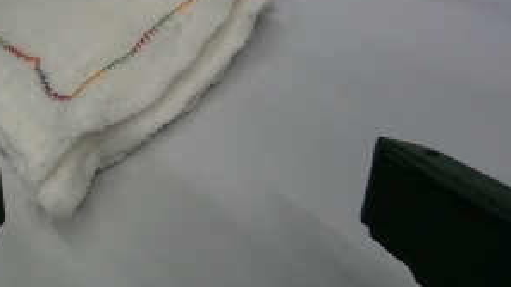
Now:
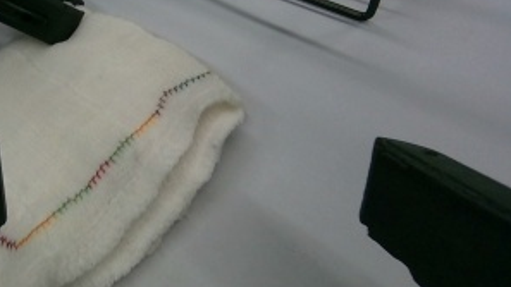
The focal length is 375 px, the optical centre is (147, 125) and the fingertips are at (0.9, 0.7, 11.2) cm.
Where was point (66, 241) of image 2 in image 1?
[115, 89]
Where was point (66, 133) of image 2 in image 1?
[111, 11]
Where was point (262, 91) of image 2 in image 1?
out of view
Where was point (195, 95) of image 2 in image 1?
out of view
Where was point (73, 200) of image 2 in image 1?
[119, 61]
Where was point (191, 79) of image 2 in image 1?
out of view
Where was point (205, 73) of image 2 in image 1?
out of view
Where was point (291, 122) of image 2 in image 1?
[317, 9]
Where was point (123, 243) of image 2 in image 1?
[165, 96]
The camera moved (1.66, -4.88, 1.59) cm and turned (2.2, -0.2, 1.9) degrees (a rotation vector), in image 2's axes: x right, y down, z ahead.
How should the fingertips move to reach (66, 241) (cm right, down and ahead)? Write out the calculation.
Match in image 1: (115, 89)
Lens distortion: small
Corrected for the turn = (115, 89) rotated by (-2.2, 0.2, -1.9) degrees = (115, 105)
Parallax in y = 105 - 241 = -136 px
Pixels from centre = 105 - 125 = -20 px
Depth = (focal length * move down - pixels from centre * move ahead) / parallax = (375 * (-4.88) - (-20) * 1.59) / (-136) = (-1830 - (-31.8)) / (-136) = -1798.2 / (-136) = 13.2 cm
Right of the camera = (x - centre x) * depth / focal length = (66 - 147) * 13.2 / 375 = -2.9 cm
Down from the camera = (y - centre y) * depth / focal length = (241 - 125) * 13.2 / 375 = 4.1 cm
Offset = (right, down, depth) - fingertips = (-2.9, 4.1, 13.2) - (0.9, 0.7, 11.2) = (-3.8, 3.4, 2.0) cm
Would closing now pinch that exact spot? no
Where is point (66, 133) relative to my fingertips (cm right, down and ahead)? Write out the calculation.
Match in image 1: (111, 11)
Lens distortion: small
Corrected for the turn = (111, 11) rotated by (-2.2, 0.2, -1.9) degrees = (109, 28)
Parallax in y = 28 - 133 = -105 px
Pixels from centre = 28 - 125 = -97 px
Depth = (focal length * move down - pixels from centre * move ahead) / parallax = (375 * (-4.88) - (-97) * 1.59) / (-105) = (-1830 - (-154.23)) / (-105) = -1675.77 / (-105) = 16.0 cm
Right of the camera = (x - centre x) * depth / focal length = (66 - 147) * 16.0 / 375 = -3.5 cm
Down from the camera = (y - centre y) * depth / focal length = (133 - 125) * 16.0 / 375 = 0.3 cm
Offset = (right, down, depth) - fingertips = (-3.5, 0.3, 16.0) - (0.9, 0.7, 11.2) = (-4.4, -0.4, 4.8) cm
Would closing now pinch that exact spot? no
